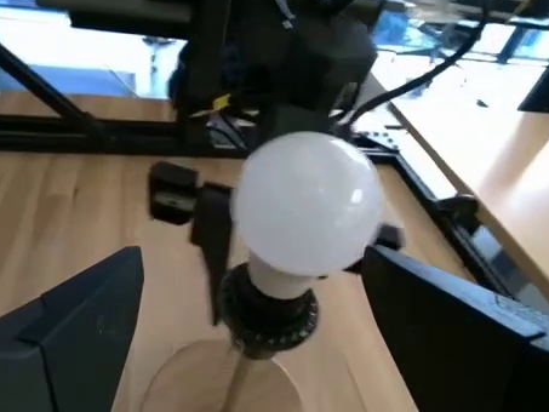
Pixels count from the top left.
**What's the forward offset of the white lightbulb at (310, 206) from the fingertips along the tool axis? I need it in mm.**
45 mm

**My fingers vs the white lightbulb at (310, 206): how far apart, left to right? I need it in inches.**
right: 1.0 in

